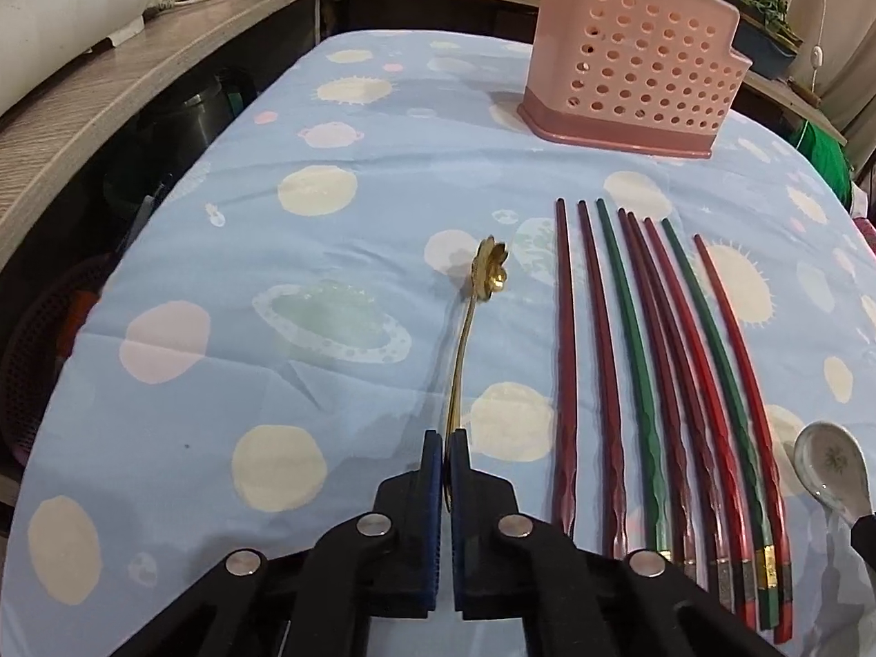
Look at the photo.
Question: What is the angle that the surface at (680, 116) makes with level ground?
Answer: 84 degrees

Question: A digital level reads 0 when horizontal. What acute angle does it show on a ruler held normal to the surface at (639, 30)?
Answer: 0 degrees

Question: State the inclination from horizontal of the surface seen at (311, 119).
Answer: 0 degrees

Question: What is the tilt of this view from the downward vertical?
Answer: 34 degrees

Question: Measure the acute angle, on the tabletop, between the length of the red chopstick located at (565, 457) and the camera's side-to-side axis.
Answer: 85 degrees

